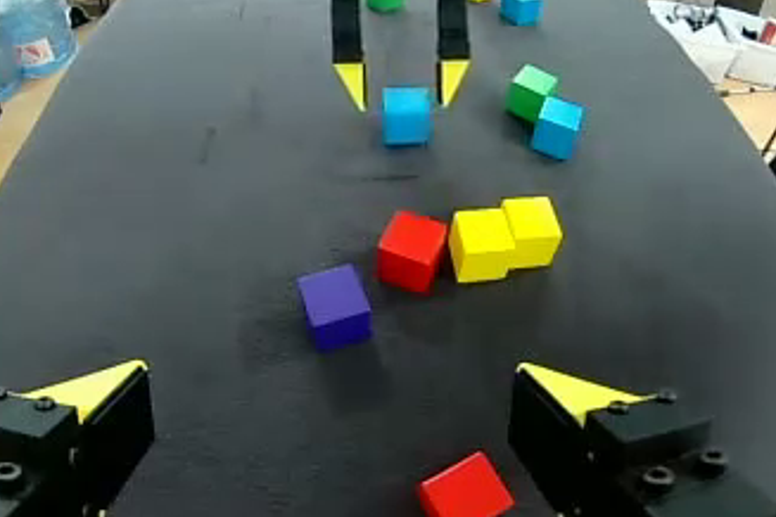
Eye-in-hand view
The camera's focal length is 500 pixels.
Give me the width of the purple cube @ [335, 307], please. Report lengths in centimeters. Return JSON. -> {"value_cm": 3.2}
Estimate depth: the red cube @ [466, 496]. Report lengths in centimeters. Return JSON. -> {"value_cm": 17.5}
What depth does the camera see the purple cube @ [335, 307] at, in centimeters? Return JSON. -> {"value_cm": 24.4}
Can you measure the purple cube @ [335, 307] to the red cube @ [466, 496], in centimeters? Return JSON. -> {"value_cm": 11.2}
